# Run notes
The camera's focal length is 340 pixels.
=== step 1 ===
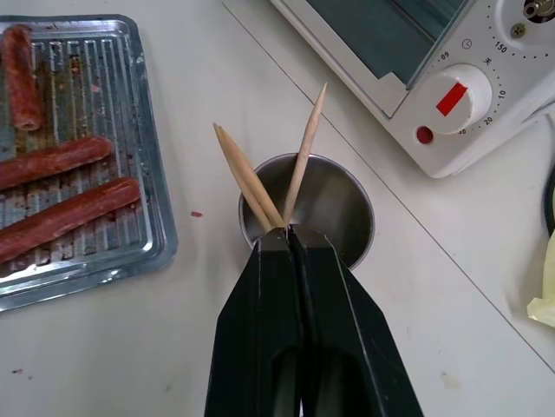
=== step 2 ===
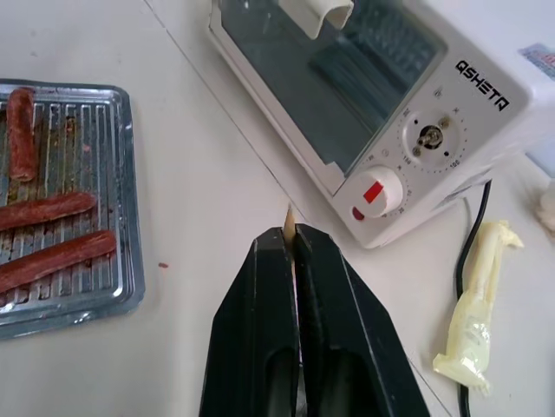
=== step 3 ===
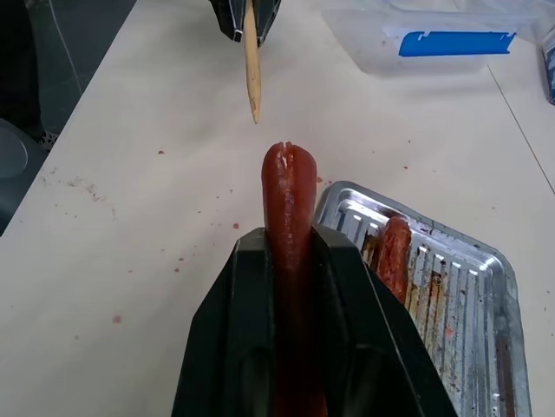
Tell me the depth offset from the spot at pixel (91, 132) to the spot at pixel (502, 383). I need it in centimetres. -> Approx. -4.1 cm
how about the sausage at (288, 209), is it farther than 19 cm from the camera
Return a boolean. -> False
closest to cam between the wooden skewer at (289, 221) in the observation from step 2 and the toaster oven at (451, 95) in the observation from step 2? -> The wooden skewer
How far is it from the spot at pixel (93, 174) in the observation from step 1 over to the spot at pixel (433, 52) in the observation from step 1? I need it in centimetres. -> Approx. 23.3 cm
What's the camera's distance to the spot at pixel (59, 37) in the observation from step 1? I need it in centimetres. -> Approx. 28.1 cm
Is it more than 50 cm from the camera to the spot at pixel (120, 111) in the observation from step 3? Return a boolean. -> False
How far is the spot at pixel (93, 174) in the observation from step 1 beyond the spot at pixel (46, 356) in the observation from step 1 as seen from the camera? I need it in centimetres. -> Approx. 4.9 cm
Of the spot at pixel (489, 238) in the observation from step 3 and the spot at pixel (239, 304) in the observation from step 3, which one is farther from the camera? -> The spot at pixel (489, 238) in the observation from step 3
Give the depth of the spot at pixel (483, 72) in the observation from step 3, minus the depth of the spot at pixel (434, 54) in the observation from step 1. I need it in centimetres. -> 18.2 cm
